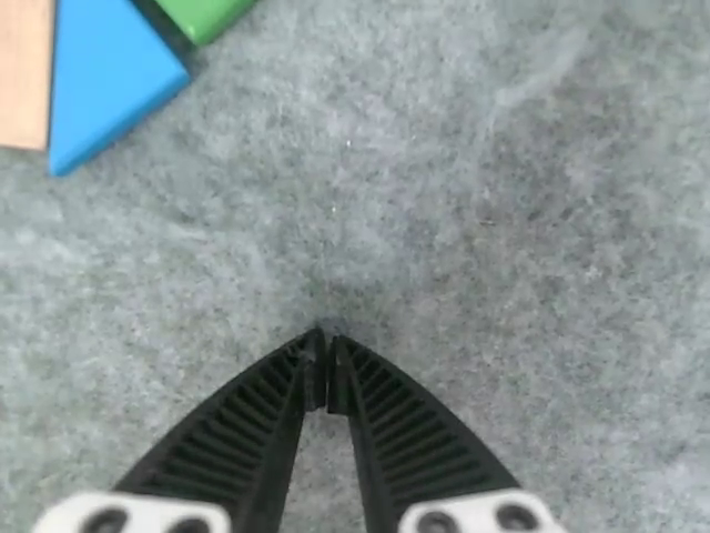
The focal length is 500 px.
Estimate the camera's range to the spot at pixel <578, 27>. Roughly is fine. 115 millimeters.
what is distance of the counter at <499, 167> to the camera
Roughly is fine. 118 millimeters.
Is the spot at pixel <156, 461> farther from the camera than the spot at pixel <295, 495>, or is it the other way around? The spot at pixel <295, 495>.
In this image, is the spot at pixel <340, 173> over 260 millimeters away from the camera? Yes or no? No.
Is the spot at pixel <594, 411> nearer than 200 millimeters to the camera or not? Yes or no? Yes.
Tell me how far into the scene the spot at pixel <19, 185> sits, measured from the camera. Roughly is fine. 109 millimeters.
